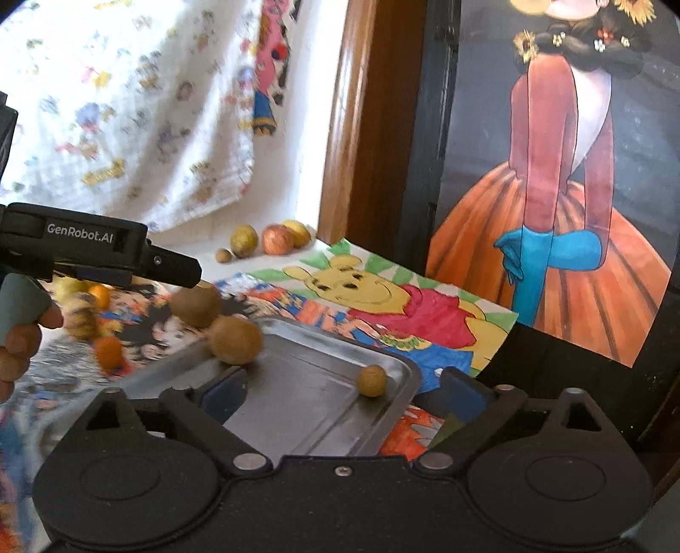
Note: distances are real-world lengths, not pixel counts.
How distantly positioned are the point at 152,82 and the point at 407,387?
0.52m

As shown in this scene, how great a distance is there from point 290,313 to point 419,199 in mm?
521

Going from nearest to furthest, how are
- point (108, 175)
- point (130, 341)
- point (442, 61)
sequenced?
point (130, 341), point (108, 175), point (442, 61)

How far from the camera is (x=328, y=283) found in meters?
0.51

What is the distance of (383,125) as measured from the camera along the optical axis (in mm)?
625

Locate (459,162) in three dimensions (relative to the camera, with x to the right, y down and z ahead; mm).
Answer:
(269, -306, 664)

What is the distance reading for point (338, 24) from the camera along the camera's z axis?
512 mm

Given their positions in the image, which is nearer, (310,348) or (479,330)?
(310,348)

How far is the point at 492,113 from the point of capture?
578 mm

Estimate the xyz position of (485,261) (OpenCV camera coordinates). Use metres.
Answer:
(0.329, -0.075, 0.689)

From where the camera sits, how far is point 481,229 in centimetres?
67.7

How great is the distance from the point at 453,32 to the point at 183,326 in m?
0.86

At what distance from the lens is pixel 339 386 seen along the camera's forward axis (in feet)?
0.90

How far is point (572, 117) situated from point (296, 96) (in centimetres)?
60.1

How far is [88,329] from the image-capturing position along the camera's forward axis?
0.26 m

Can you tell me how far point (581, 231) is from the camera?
529 mm

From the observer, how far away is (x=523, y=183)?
0.58 m

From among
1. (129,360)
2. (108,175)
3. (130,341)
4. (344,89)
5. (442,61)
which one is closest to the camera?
(129,360)

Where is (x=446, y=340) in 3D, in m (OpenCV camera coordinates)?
(0.127, 0.057, 0.379)

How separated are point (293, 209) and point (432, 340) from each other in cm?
46.6

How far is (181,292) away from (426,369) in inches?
10.70

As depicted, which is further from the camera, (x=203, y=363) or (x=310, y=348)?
(x=310, y=348)
